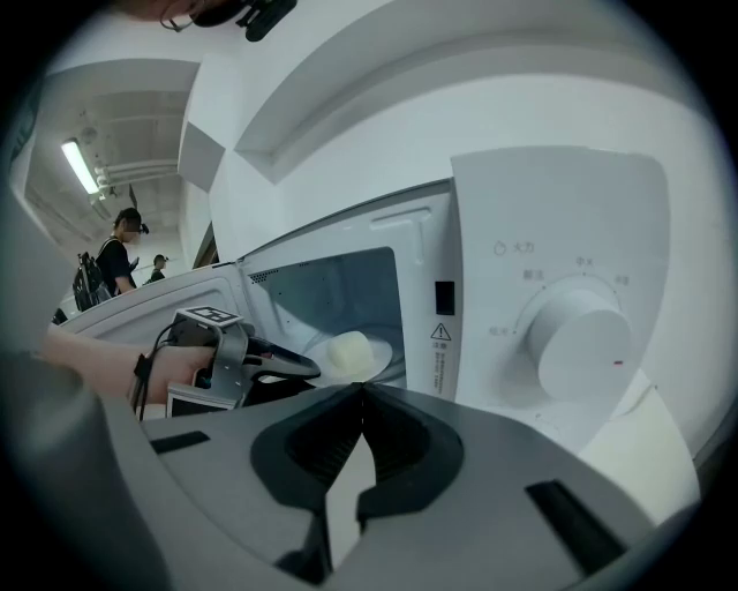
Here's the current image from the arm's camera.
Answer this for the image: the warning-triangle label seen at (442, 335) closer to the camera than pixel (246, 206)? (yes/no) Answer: Yes
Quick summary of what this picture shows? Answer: A fisheye wrist-camera view of a white microwave with its door open and a pale item on a plate inside, with a second gripper device on someone's arm reaching in and people in the background.
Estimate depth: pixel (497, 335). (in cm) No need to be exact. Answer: Roughly 6 cm
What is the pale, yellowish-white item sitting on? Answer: It's sitting on a white plate.
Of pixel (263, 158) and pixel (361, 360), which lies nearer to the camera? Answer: Pixel (361, 360)
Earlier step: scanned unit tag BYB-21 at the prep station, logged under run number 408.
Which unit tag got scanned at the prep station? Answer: BYB-21
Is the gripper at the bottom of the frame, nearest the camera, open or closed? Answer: Closed, tips touching
